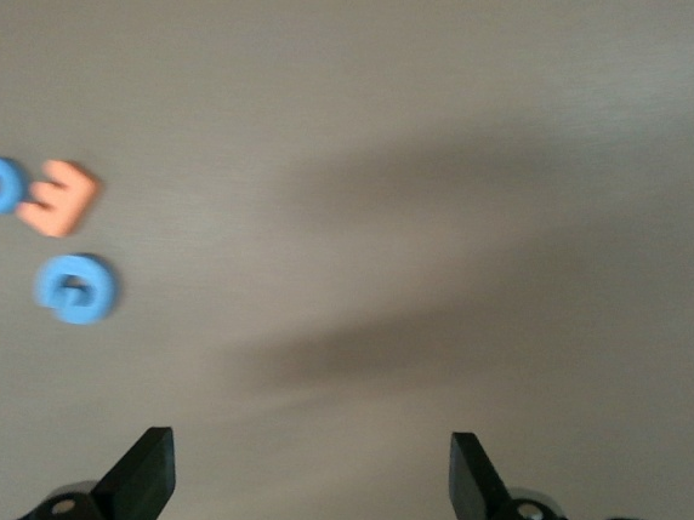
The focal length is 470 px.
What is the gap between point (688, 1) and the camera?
0.647 ft

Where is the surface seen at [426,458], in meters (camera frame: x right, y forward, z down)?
(0.038, 0.222, 0.095)

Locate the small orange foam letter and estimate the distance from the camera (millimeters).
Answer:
[61, 198], 208 millimeters

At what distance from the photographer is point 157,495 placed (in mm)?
135

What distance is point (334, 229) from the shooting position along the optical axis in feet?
0.694

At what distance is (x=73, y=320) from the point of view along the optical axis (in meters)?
0.216

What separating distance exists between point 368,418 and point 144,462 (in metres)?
0.116

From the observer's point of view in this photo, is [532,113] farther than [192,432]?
No

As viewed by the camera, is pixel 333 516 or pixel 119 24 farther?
pixel 333 516

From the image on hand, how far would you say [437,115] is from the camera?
20.5 cm

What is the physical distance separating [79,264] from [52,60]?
91 millimetres

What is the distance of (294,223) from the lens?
21.2 cm

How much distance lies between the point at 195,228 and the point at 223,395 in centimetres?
8.0

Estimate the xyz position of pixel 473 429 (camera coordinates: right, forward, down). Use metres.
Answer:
(0.060, 0.220, 0.080)

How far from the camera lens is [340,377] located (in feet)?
0.719

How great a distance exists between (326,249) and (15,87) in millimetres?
156

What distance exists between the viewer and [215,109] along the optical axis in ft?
0.680
